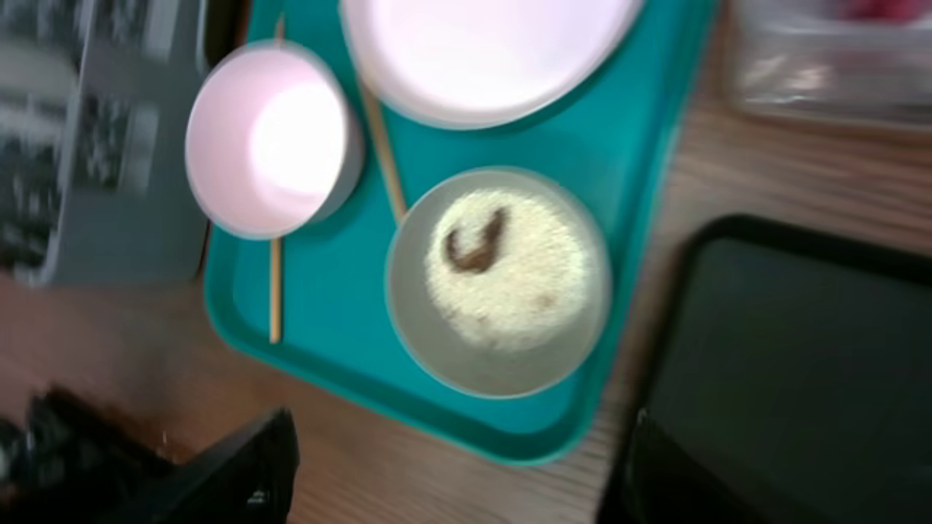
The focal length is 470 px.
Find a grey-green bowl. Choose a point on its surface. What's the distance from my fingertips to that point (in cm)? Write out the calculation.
Where the fingertips would meet: at (461, 433), depth ~ 9.5 cm
Grey-green bowl: at (490, 373), depth ~ 26.5 cm
Forward = object depth - fingertip depth = 26.5 - 9.5 = 17.0 cm
Right of the fingertips ~ 1.6 cm
Down from the fingertips ~ 2.9 cm
Total distance = sqrt(forward**2 + right**2 + down**2) = sqrt(17.0**2 + 1.6**2 + 2.9**2) = 17.3 cm
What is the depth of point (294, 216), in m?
0.33
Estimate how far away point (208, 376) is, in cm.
39.0
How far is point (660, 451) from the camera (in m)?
0.08
